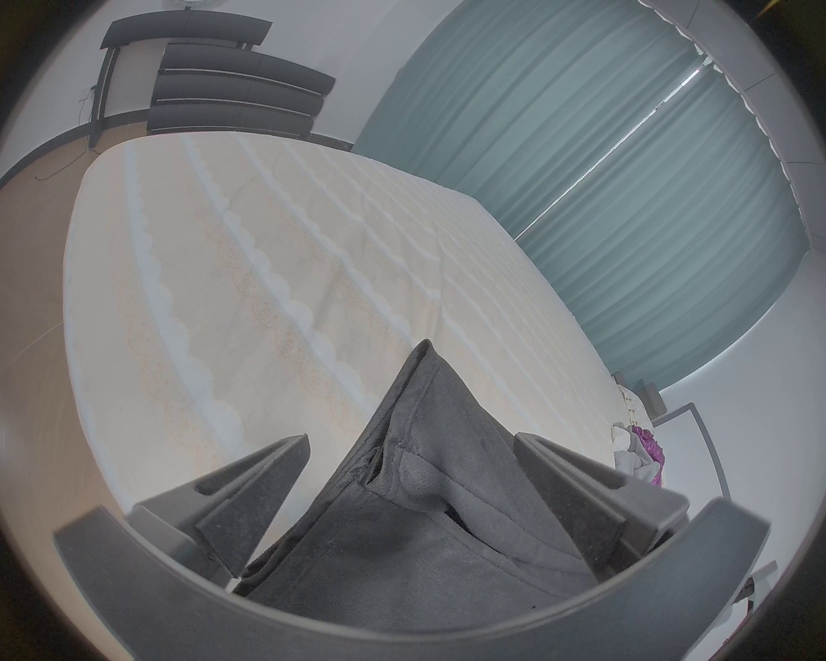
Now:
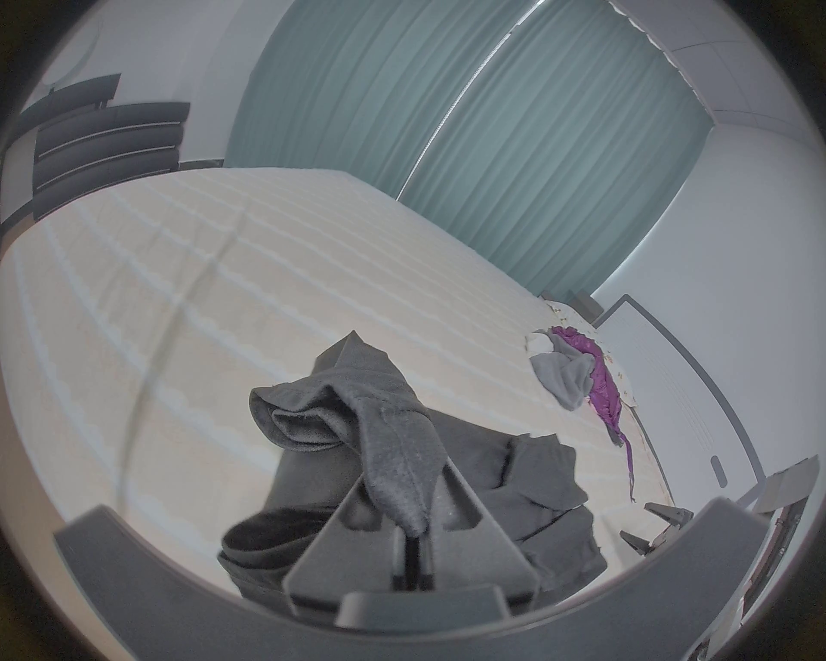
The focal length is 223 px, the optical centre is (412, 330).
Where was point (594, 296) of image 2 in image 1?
[662, 393]
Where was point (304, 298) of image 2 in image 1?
[507, 370]
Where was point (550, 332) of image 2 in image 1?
[630, 430]
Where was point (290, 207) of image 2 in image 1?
[464, 243]
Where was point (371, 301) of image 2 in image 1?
[540, 380]
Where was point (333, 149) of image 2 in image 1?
[465, 171]
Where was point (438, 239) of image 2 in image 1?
[553, 300]
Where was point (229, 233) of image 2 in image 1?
[435, 266]
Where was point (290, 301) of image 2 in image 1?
[499, 372]
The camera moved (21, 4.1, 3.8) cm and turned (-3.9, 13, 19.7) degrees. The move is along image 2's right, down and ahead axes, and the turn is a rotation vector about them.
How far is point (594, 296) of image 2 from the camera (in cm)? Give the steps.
Match in image 1: (662, 393)
Lens distortion: too large to triangulate
Depth ~ 151.8 cm
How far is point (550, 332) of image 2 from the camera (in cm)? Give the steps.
Match in image 1: (630, 430)
Lens distortion: too large to triangulate
Depth ~ 63.9 cm
